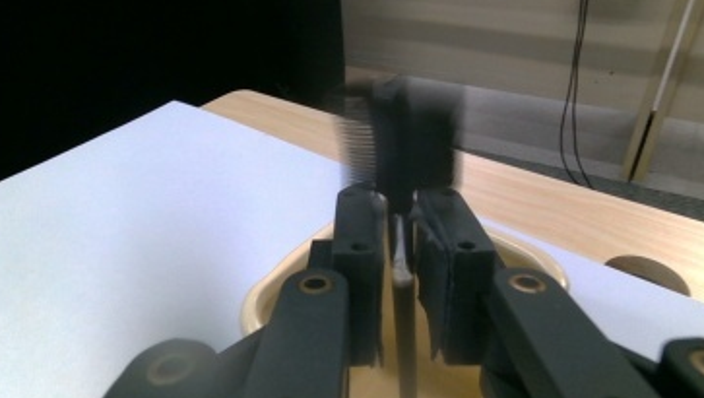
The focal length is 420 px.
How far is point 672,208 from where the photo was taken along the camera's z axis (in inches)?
48.77

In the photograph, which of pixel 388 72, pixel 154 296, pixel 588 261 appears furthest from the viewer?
pixel 388 72

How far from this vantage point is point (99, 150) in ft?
1.551

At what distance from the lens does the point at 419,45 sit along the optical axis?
150.1 centimetres

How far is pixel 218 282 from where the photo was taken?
291mm

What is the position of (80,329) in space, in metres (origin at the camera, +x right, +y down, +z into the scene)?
(-0.174, 0.083, 0.273)

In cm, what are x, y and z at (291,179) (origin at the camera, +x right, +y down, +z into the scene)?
(-5.3, -1.7, 37.7)

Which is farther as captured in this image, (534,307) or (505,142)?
(505,142)

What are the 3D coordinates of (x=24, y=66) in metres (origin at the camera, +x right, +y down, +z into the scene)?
(-0.724, -0.292, 0.930)

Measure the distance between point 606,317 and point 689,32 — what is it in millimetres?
1153

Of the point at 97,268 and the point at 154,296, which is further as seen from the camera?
the point at 97,268

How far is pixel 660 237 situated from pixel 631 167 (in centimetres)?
120.4

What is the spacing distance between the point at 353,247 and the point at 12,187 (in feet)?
1.620

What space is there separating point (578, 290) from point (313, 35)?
118.4 cm

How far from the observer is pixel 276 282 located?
130 millimetres

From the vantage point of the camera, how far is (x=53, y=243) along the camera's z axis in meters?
0.349

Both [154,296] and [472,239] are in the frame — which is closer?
[472,239]

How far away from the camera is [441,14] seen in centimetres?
137.9

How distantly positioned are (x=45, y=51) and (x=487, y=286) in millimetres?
1182

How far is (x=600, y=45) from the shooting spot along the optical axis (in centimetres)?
113.9

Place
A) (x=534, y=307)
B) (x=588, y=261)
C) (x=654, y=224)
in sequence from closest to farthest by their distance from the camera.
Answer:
(x=534, y=307)
(x=588, y=261)
(x=654, y=224)

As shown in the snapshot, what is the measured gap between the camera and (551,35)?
120.1 cm

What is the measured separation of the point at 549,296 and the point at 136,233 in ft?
1.138
